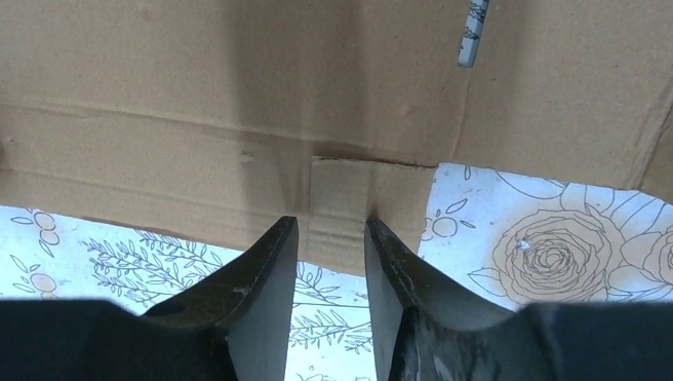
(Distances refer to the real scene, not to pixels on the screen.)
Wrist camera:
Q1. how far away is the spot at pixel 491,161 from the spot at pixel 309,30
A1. Approximately 6.7 cm.

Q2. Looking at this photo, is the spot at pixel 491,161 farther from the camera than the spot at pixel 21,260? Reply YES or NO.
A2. NO.

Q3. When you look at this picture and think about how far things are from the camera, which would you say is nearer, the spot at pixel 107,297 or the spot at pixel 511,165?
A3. The spot at pixel 511,165.

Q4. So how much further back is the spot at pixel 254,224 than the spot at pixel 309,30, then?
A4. Approximately 3.5 cm.

